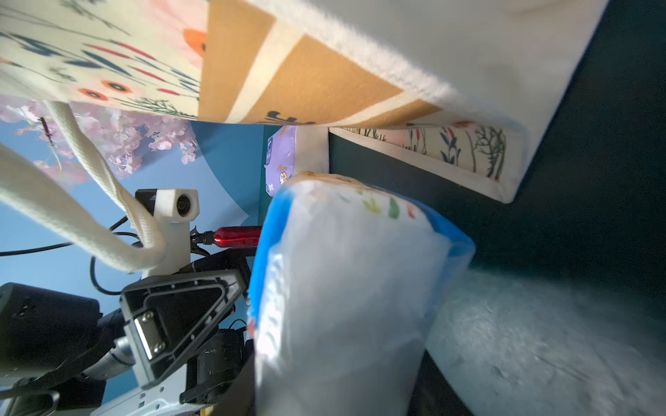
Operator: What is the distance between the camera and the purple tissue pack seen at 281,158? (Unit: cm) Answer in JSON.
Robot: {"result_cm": 33.6}
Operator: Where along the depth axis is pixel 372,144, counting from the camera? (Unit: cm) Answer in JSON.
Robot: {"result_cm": 25.5}
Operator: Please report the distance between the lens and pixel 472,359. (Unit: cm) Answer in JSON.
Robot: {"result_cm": 16.0}
